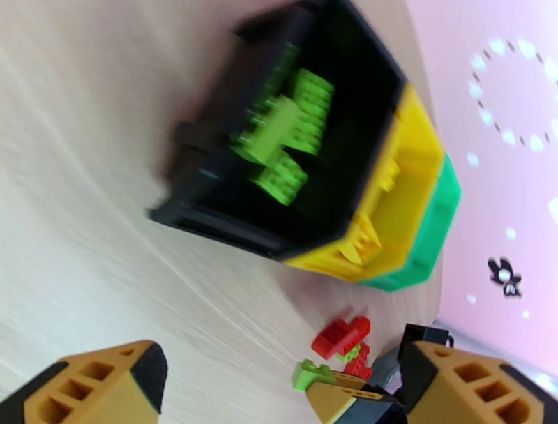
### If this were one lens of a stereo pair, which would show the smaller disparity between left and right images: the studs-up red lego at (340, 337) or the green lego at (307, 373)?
the studs-up red lego

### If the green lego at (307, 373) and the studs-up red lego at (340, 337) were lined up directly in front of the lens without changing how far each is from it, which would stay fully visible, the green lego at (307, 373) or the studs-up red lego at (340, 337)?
the green lego

